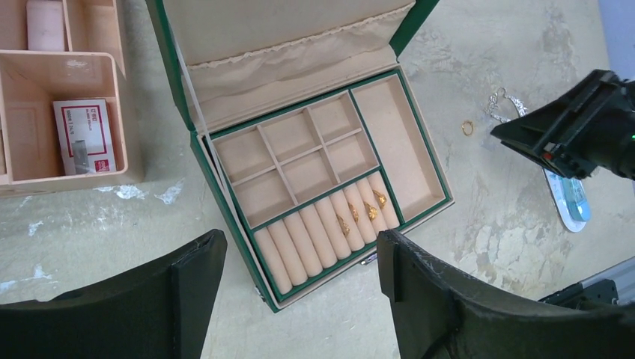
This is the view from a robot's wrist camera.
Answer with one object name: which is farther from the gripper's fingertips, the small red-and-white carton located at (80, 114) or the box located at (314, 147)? small red-and-white carton
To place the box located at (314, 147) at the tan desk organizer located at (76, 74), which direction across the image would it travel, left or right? left
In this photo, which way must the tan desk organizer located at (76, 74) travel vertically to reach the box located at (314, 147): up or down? down
